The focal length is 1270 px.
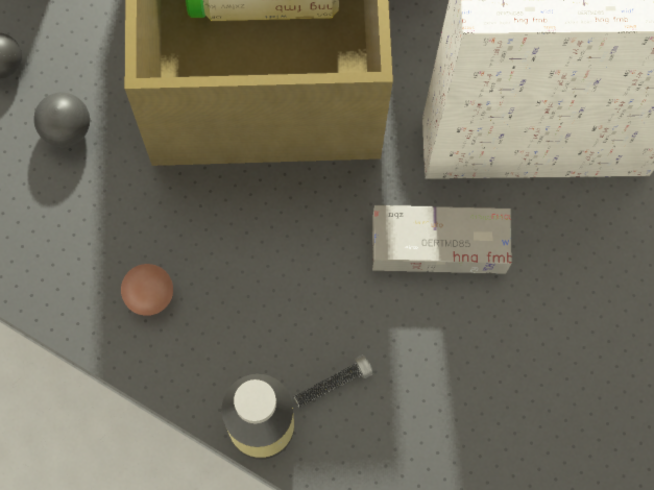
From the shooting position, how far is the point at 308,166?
3.658 feet

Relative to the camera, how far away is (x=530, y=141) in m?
1.03

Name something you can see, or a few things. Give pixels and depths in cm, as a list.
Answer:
- ball [62, 119]: 107.6 cm
- bottle [259, 416]: 91.8 cm
- box [441, 239]: 106.2 cm

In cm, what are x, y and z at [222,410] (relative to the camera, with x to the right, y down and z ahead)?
(-7.8, 12.4, 95.9)

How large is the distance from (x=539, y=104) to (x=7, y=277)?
0.47m

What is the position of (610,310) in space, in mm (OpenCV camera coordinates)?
(242, 56, 1082)

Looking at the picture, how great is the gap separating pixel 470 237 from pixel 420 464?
0.19 m

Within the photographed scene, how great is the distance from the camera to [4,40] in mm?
1105

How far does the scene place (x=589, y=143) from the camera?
1034mm

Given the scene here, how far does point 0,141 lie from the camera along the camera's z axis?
3.667 ft

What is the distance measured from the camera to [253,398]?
92.2 centimetres

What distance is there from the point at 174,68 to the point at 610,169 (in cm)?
39.4

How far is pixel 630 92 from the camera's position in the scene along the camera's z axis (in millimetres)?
932

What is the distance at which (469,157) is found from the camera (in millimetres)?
1063

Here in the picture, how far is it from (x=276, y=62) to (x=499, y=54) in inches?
12.61
